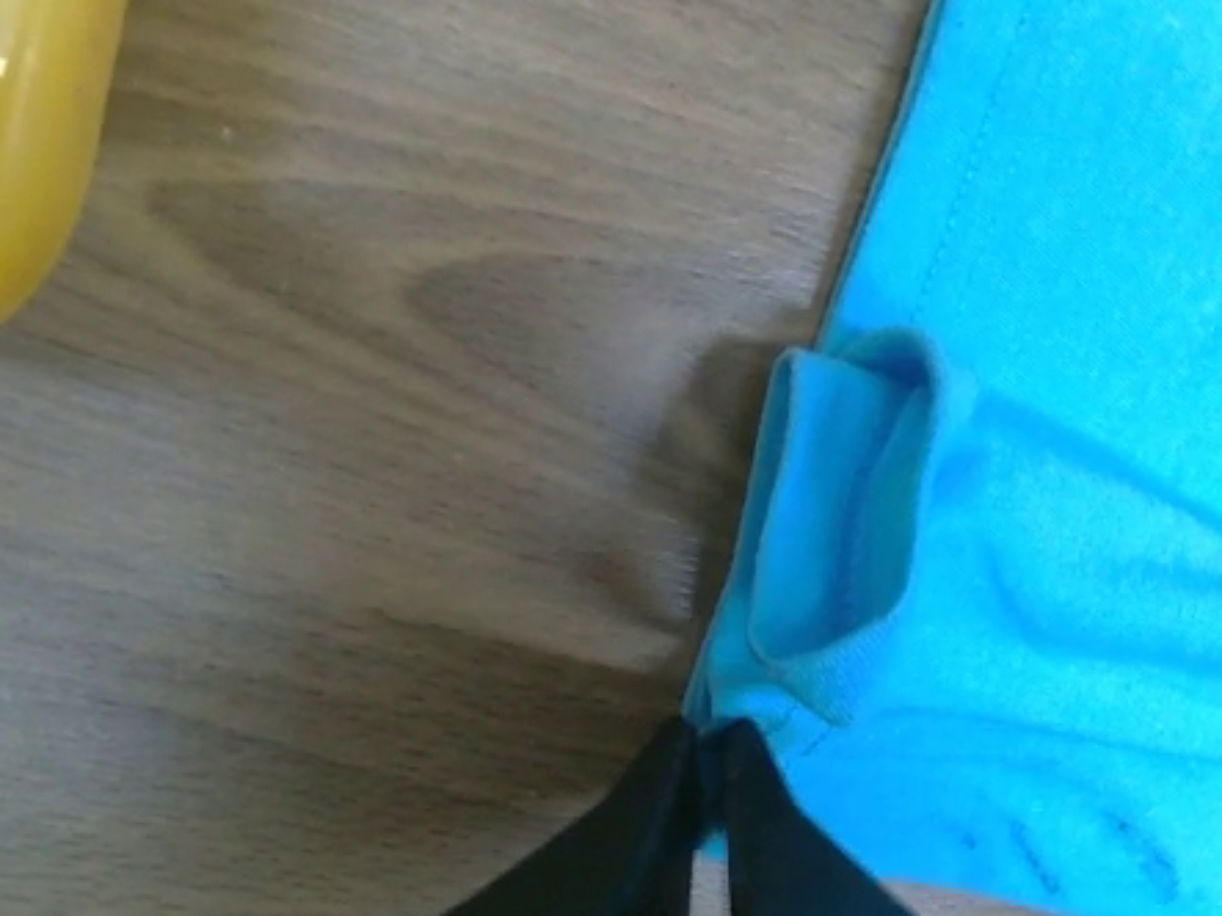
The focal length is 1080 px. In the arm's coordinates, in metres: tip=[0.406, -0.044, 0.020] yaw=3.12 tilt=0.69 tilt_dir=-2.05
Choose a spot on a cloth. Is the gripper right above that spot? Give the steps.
Cloth: pixel (1176, 589)
Going straight down, the gripper lands at: (698, 737)
Error right in the picture ≈ 0.075 m
Error up in the picture ≈ 0.017 m
Picture right, in the arm's axes = (cos(yaw), sin(yaw)) = (cos(3.12), sin(3.12)) = (-1.000, 0.022)
Picture up, in the arm's axes = (-sin(yaw), cos(yaw)) = (-0.022, -1.000)
Move = error right * picture right + error up * picture up = 0.075 * (-1.000, 0.022) + 0.017 * (-0.022, -1.000) = (-0.075, -0.015) m
New position = tip + move = (0.406, -0.044) + (-0.075, -0.015) = (0.331, -0.059) m
Distance to move = sqrt((-0.075)^2 + (-0.015)^2) = 0.076 m
Lined up (within 0.02 m)? 0.076 >= 0.02, so no
